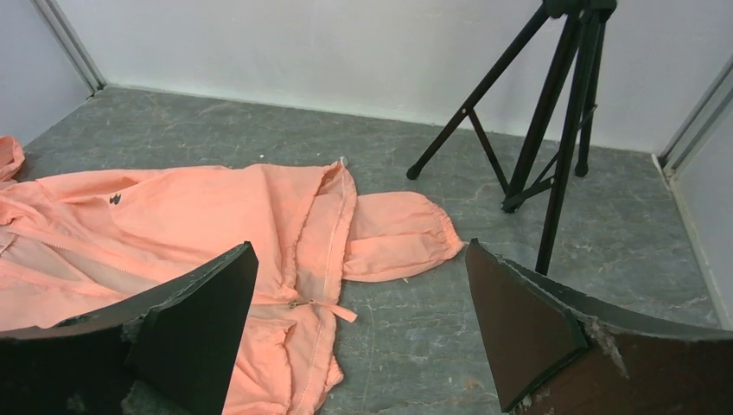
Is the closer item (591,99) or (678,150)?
(591,99)

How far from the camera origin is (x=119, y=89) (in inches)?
32.27

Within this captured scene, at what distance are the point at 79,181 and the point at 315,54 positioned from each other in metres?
0.430

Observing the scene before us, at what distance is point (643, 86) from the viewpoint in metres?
0.558

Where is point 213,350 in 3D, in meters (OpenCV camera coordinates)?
(-0.044, 0.041, 0.108)

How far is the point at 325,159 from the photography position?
2.063ft

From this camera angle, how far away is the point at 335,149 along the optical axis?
0.646 m

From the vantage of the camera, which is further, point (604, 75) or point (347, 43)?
point (347, 43)

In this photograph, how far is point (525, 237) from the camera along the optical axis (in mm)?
502

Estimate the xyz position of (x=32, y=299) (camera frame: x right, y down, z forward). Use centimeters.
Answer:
(-41.1, 11.2, 45.9)

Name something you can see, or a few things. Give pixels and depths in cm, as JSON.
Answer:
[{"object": "hem", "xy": [341, 226], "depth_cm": 49.6}]

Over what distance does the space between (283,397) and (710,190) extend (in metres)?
0.600

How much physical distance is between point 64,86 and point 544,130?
3.169 ft

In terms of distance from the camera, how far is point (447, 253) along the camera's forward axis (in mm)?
473

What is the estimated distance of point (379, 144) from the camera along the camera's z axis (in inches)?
25.53

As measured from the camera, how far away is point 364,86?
69.5cm

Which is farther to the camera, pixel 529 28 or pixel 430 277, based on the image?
pixel 430 277

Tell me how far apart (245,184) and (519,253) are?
0.386 meters
